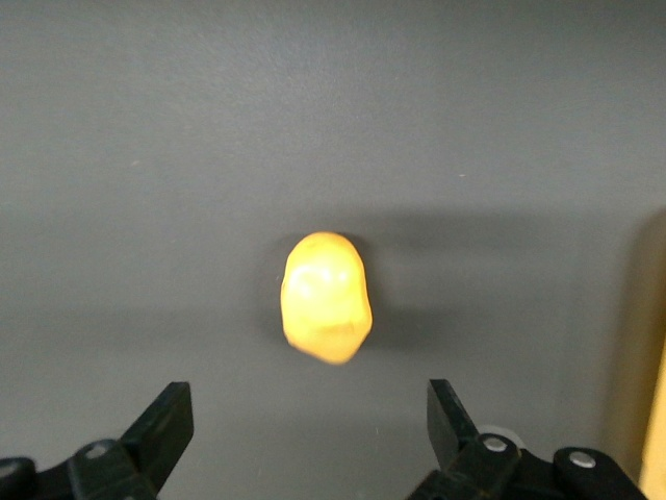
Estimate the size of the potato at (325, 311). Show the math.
Actual size ≈ 9.2 cm
Edge pixels: (315, 232), (333, 363)
Size in the image = √((333 − 315)² + (363 − 232)²) = 132 px
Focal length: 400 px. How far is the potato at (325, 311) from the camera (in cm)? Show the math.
Distance = focal length × actual size ÷ size in the image = 400 × 9.2 ÷ 132 = 27.9 cm
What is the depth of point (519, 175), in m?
0.29
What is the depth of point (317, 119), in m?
0.28
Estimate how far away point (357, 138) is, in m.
0.28
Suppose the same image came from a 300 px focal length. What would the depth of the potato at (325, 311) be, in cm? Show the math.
Distance = focal length × actual size ÷ size in the image = 300 × 9.2 ÷ 132 = 20.9 cm
